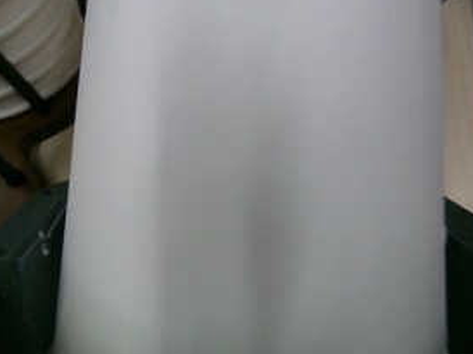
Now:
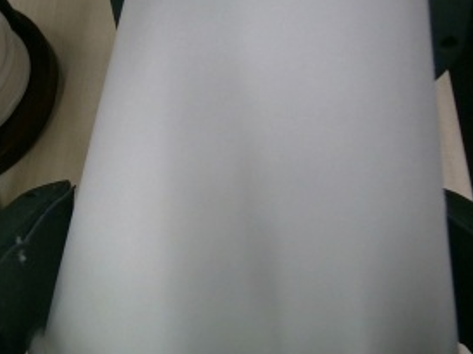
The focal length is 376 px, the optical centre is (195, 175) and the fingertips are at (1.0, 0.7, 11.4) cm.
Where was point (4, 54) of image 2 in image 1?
[71, 25]
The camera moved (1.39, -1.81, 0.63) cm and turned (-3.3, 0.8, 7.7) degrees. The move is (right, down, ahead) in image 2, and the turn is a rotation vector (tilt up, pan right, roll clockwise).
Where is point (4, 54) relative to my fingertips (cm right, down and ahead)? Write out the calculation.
In image 1: (71, 25)
Lens distortion: small
With the camera's turn undone = (71, 25) rotated by (3.3, -0.8, -7.7) degrees = (41, 18)
Disparity in x = 41 - 4 = 37 px
Pixels from centre = 41 - 195 = -154 px
Depth = (focal length × move right - pixels from centre × move ahead) / disparity = (376 × 1.39 - (-154) × 0.63) / 37 = (522.64 - (-97.02)) / 37 = 619.66 / 37 = 16.7 cm
Right of the camera = (x - centre x) × depth / focal length = (4 - 195) × 16.7 / 376 = -8.5 cm
Down from the camera = (y - centre y) × depth / focal length = (54 - 175) × 16.7 / 376 = -5.4 cm
From the fingertips = (right, down, depth) - fingertips = (-8.5, -5.4, 16.7) - (1.0, 0.7, 11.4) = (-9.5, -6.1, 5.3) cm
Between the fingers? no
